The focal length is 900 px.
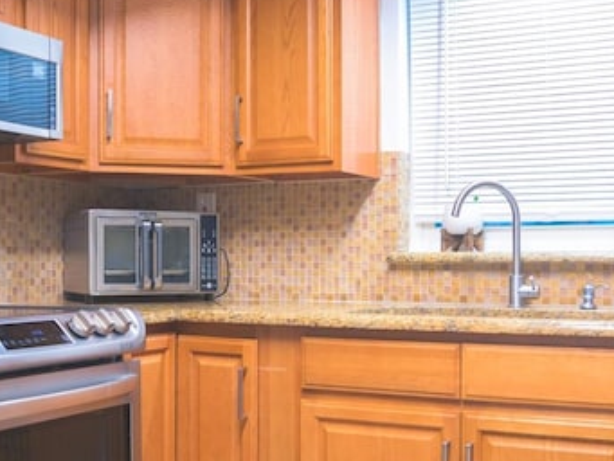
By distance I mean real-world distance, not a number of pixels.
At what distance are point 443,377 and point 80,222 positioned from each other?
4.26 feet

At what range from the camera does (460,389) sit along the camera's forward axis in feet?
7.29

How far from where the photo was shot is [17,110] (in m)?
2.30

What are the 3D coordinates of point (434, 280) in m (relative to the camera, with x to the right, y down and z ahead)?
(0.41, 0.16, 2.89)

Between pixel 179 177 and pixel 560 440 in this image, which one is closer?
pixel 560 440

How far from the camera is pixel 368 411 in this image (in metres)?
2.33

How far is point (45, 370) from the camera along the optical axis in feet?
6.57

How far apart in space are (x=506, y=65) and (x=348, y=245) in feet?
2.56

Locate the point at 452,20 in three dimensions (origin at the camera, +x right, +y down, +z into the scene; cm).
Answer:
(48, -69, 301)

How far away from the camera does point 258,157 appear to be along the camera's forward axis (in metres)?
2.86

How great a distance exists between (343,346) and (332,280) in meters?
0.69

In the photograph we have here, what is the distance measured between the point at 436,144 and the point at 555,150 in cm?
39

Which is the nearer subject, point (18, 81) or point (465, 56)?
point (18, 81)

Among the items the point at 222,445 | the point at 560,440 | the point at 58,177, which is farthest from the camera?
the point at 58,177

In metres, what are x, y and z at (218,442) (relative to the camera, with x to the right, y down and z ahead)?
(-0.25, 0.60, 2.51)

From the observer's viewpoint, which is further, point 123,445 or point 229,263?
point 229,263

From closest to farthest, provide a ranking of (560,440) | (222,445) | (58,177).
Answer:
(560,440) < (222,445) < (58,177)

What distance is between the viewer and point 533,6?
289 cm

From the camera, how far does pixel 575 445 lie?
2.11 m

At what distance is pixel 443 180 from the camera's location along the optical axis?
3.00 metres

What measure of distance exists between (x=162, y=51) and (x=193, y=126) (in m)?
0.25

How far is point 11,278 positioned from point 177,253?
1.72 feet

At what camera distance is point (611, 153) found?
110 inches
